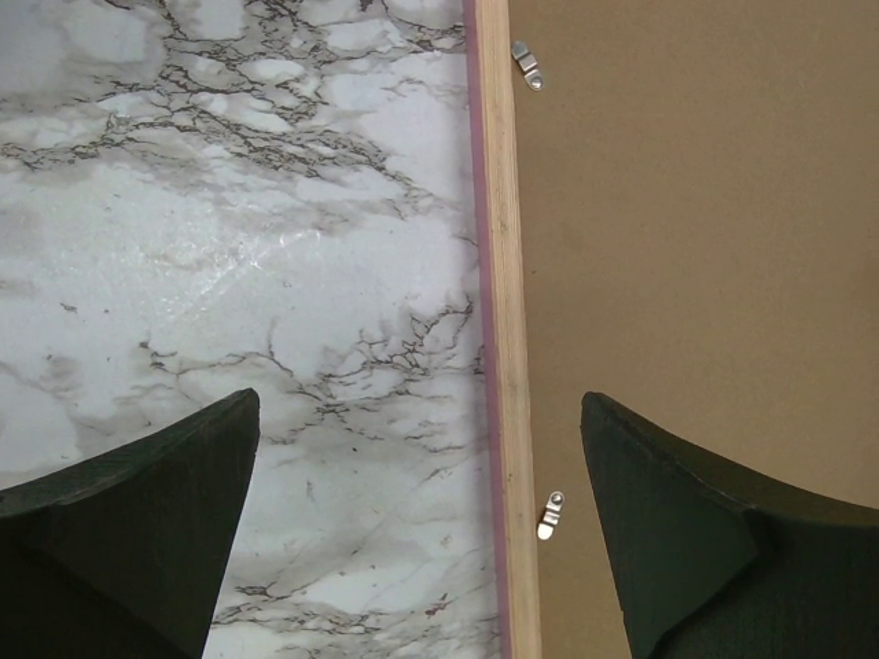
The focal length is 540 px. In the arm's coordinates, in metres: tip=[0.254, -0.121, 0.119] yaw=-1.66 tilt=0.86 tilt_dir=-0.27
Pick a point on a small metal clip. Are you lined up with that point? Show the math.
Small metal clip: pixel (523, 55)
Where the gripper would land, going straight down: (383, 369)
Error right in the picture: about 0.066 m
Error up in the picture: about 0.149 m
Picture right, in the arm's axes = (cos(yaw), sin(yaw)) = (cos(-1.66), sin(-1.66)) = (-0.089, -0.996)
Picture up, in the arm's axes = (-sin(yaw), cos(yaw)) = (0.996, -0.089)
Move = error right * picture right + error up * picture up = 0.066 * (-0.089, -0.996) + 0.149 * (0.996, -0.089) = (0.143, -0.079) m
New position = tip + move = (0.254, -0.121) + (0.143, -0.079) = (0.397, -0.200) m
Distance to move = sqrt(0.143^2 + (-0.079)^2) = 0.163 m
Lined up (within 0.02 m)? 0.163 >= 0.02, so no
